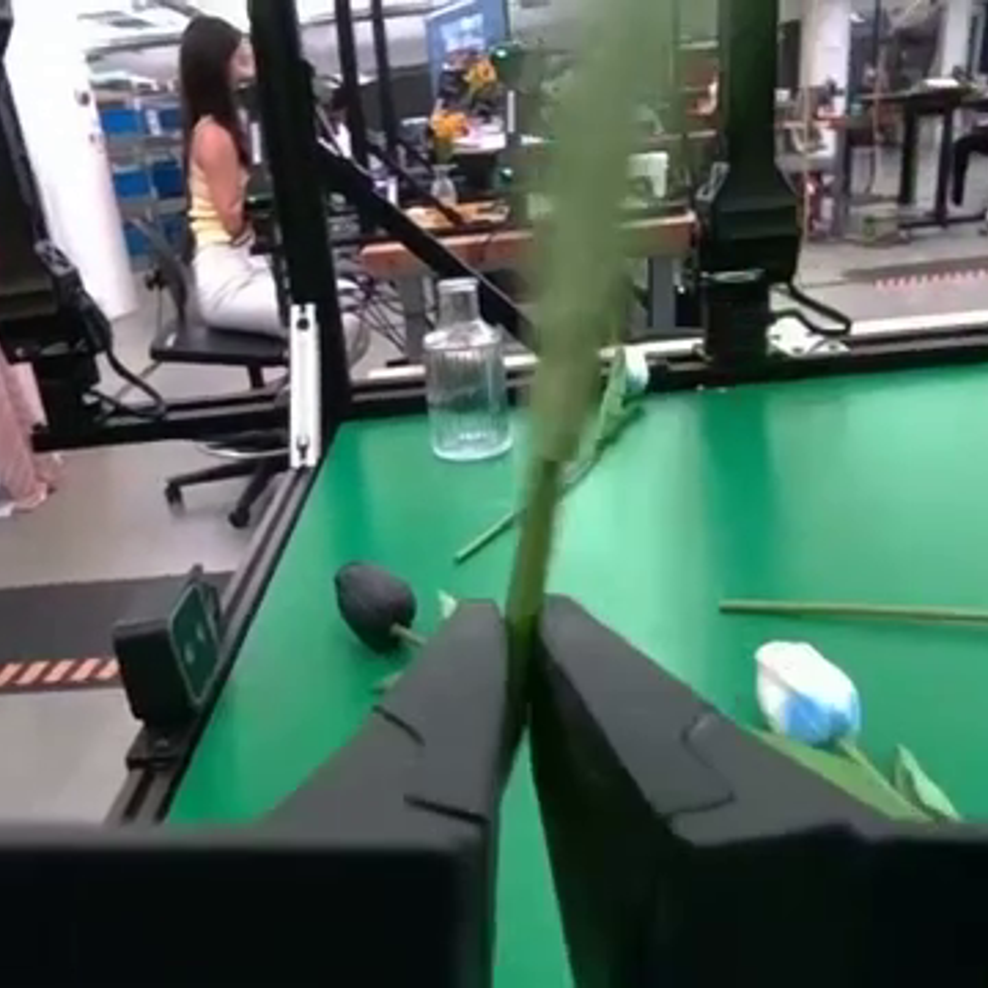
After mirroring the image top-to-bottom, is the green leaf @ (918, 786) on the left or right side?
right
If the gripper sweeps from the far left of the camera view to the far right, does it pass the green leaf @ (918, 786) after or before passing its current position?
after
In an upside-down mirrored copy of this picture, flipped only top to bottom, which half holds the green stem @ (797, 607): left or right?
right
